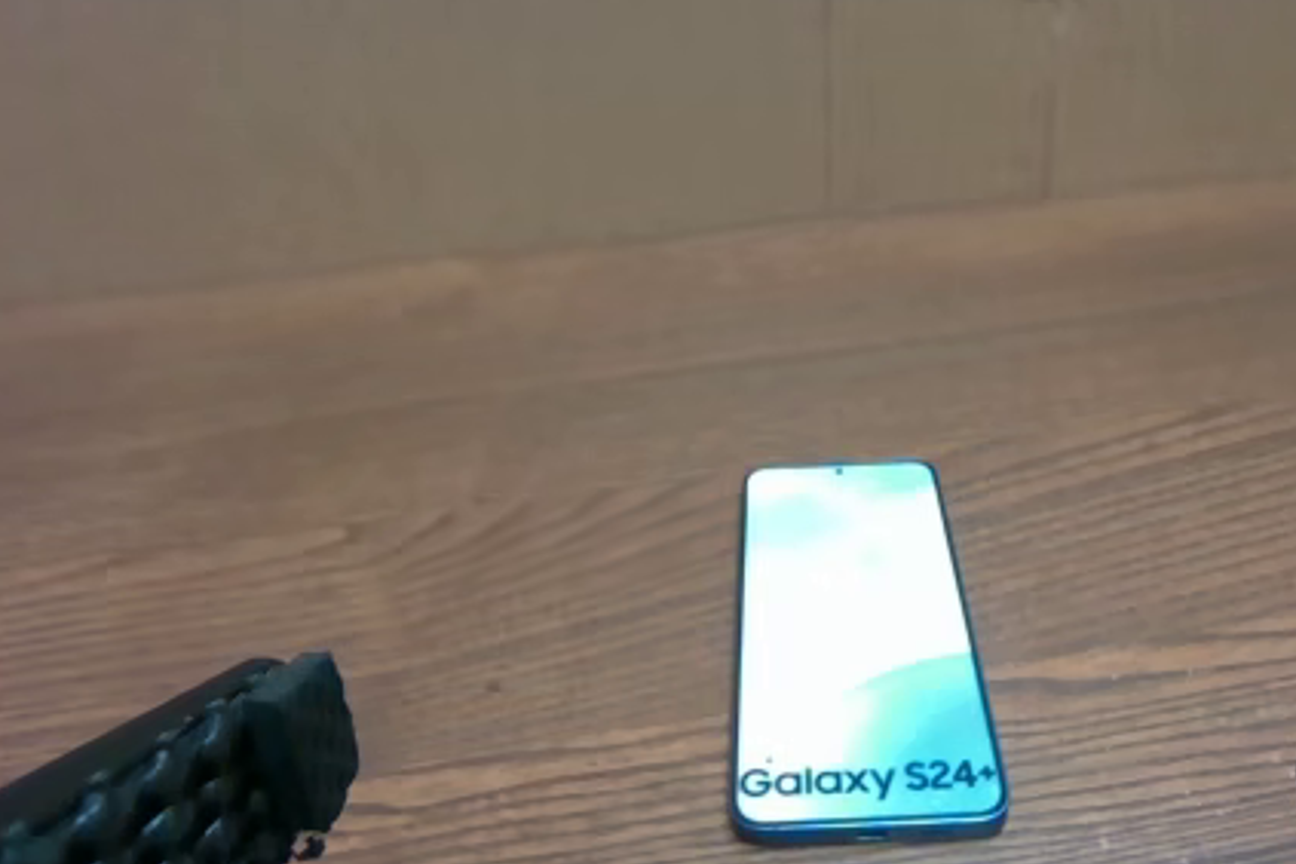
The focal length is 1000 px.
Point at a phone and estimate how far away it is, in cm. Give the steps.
Location: (865, 736)
Opposite edges: (739, 652), (975, 652)
Span in the image = 975 - 739 = 236 px
Real span ≈ 7.4 cm
Depth = focal length * real span / span in the image = 1000 * 7.4 / 236 = 31.4 cm
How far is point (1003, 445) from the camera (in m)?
0.421
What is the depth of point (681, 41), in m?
0.574
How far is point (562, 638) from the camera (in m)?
0.333
